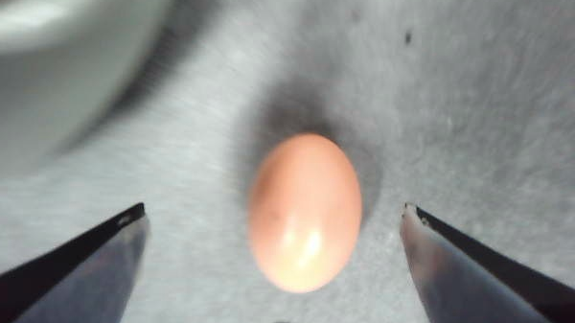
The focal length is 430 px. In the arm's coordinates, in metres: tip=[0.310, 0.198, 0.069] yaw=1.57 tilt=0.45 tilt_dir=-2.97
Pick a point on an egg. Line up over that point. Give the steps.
Egg: pixel (306, 211)
Going straight down, the gripper lands at: (280, 206)
Error right in the image ≈ 0.010 m
Error up in the image ≈ -0.001 m
Image right, in the arm's axes = (cos(yaw), sin(yaw)) = (cos(1.57), sin(1.57)) = (0.001, 1.000)
Image up, in the arm's axes = (-sin(yaw), cos(yaw)) = (-1.000, 0.001)
Move = error right · image right + error up · image up = 0.010 · (0.001, 1.000) + (-0.001) · (-1.000, 0.001) = (0.001, 0.010) m
Target = tip + move = (0.310, 0.198) + (0.001, 0.010) = (0.311, 0.208) m
Distance to move = √(0.001² + 0.010²) = 0.010 m
Lined up already (within 0.02 m)? 0.010 < 0.02, so yes
